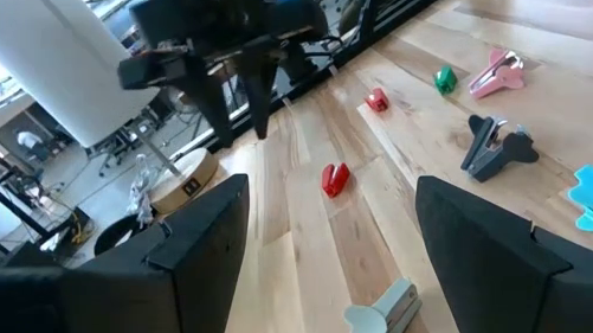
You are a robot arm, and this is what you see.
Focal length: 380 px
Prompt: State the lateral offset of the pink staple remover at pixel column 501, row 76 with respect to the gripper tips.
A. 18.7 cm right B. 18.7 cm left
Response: A. 18.7 cm right

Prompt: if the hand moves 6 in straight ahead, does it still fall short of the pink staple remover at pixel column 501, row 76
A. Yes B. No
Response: A. Yes

